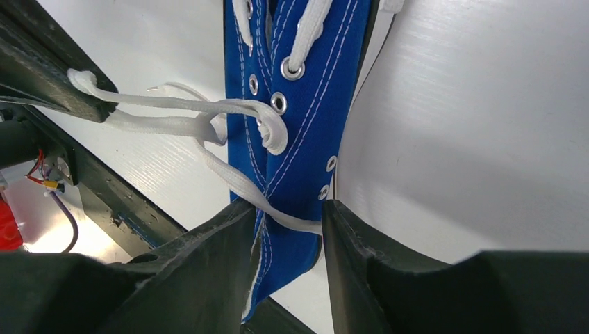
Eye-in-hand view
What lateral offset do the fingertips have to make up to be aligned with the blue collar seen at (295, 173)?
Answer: right by 0.4 centimetres
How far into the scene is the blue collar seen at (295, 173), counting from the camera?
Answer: about 13.7 centimetres
